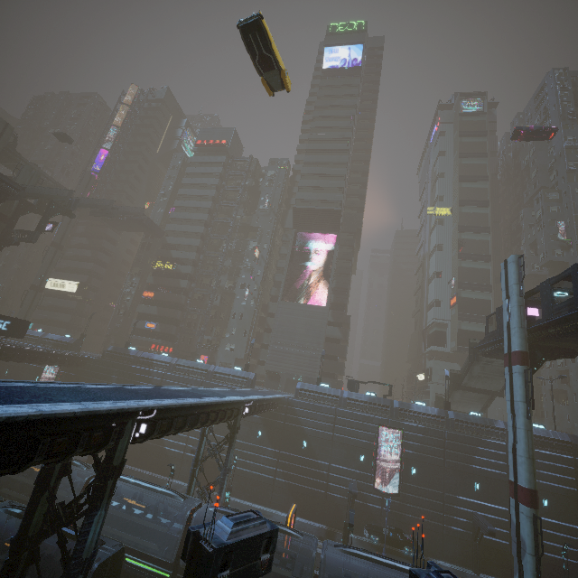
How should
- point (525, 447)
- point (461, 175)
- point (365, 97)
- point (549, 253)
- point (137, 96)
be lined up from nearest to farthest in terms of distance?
point (525, 447), point (549, 253), point (461, 175), point (365, 97), point (137, 96)

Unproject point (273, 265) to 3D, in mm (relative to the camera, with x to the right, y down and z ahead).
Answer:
(-3750, -5678, 68562)

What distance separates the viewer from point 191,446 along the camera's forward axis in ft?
120

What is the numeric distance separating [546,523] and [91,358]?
58.0 metres

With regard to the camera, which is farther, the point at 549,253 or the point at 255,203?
the point at 255,203

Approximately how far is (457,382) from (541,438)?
899cm

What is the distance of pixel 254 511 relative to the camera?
31.8 feet

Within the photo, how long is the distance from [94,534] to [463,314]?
5605 centimetres

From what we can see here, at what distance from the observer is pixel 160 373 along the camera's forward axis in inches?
1594

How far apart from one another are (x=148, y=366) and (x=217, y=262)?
24883 mm

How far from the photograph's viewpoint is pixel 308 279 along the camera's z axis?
241ft

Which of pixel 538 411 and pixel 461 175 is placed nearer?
pixel 538 411

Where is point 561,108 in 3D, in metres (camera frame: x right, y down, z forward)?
(54.29, -35.93, 57.62)

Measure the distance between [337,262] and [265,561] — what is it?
167 ft

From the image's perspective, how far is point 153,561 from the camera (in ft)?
58.9

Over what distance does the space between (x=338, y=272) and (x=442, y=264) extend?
70.3ft

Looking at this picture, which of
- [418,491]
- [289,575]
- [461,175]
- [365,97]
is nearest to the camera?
[289,575]

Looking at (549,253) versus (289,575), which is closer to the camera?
(289,575)

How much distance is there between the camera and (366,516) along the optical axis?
31000mm

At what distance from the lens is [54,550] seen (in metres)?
14.9

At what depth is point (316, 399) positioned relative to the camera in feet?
119

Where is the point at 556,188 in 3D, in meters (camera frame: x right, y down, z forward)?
(53.10, -19.97, 57.31)

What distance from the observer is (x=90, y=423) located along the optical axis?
934cm
